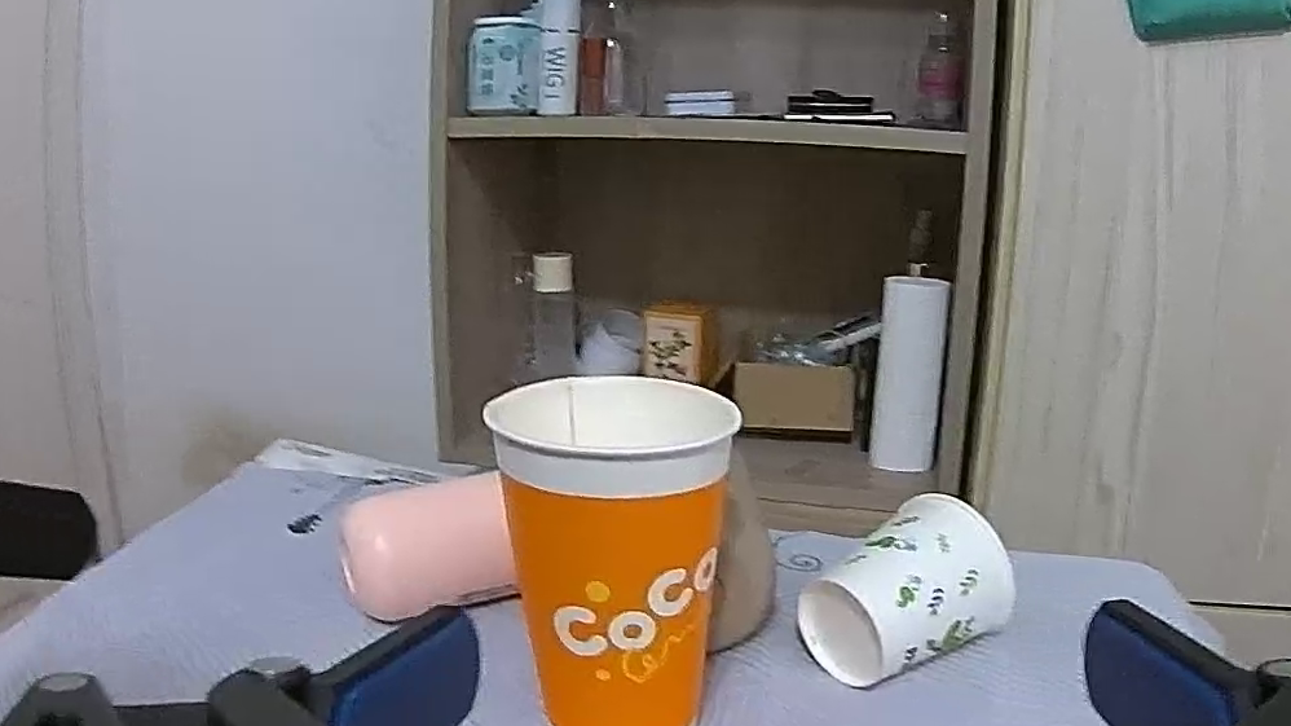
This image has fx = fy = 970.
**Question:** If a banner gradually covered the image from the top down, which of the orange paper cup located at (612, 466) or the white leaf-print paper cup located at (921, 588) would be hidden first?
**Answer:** the orange paper cup

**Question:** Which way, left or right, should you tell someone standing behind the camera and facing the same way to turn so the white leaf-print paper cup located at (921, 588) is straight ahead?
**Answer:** right

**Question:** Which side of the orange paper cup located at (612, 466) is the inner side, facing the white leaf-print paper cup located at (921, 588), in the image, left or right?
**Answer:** right

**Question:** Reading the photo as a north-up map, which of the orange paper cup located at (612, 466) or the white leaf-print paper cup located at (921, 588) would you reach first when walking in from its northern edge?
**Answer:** the orange paper cup

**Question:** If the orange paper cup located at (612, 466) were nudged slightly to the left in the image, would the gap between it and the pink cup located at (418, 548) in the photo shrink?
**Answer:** yes

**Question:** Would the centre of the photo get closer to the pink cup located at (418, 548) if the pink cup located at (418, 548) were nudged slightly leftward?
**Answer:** no

